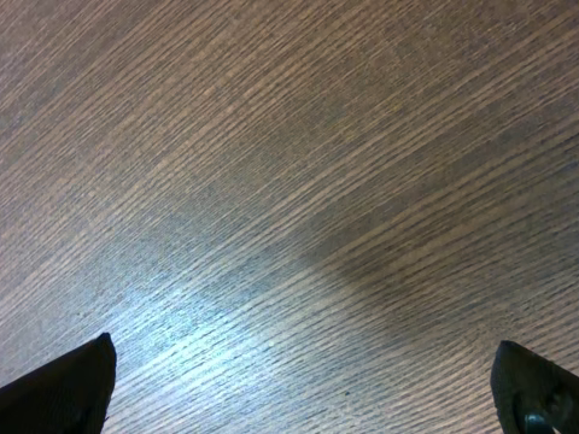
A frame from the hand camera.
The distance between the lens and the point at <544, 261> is 11.9 cm.
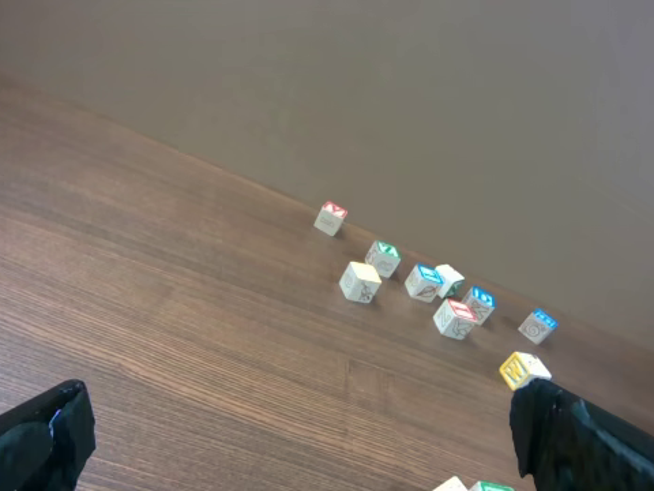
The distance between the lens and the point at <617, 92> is 54.5 cm.
